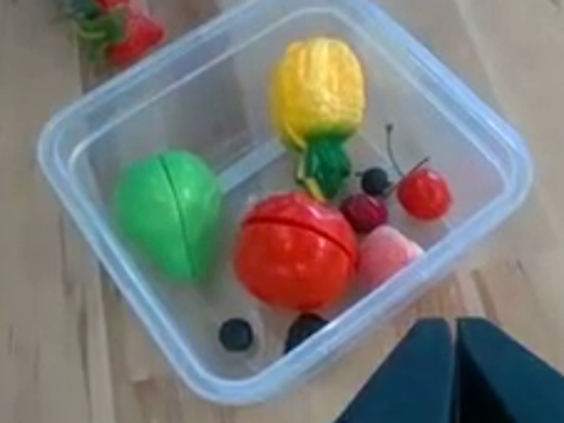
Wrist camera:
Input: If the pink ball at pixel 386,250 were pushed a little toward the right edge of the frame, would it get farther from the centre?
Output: yes
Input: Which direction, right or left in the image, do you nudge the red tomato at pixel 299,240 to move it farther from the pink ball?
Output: left
